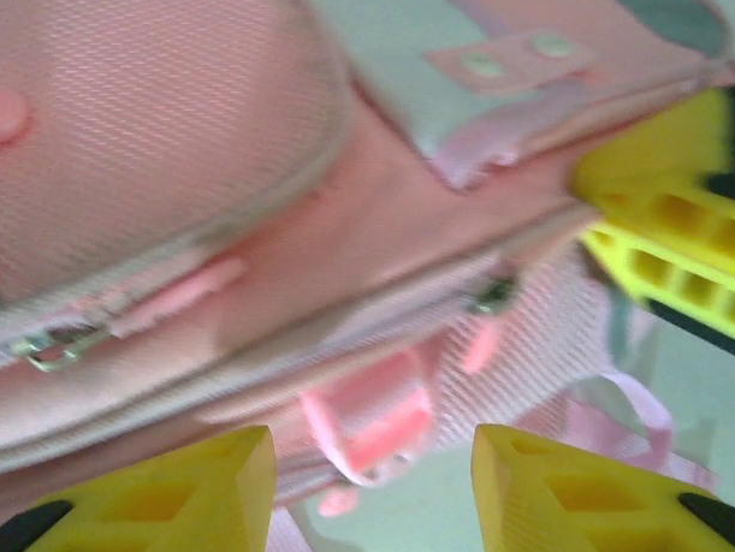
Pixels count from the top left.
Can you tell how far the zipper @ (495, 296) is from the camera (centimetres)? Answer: 11.8 centimetres
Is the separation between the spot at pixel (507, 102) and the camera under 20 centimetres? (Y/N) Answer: Y
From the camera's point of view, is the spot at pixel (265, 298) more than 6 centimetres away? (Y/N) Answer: Y
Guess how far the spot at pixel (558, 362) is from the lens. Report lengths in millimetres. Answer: 162 millimetres
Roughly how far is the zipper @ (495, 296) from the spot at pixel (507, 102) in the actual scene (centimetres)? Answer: 5.3 centimetres
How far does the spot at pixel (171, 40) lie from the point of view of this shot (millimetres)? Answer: 135 millimetres
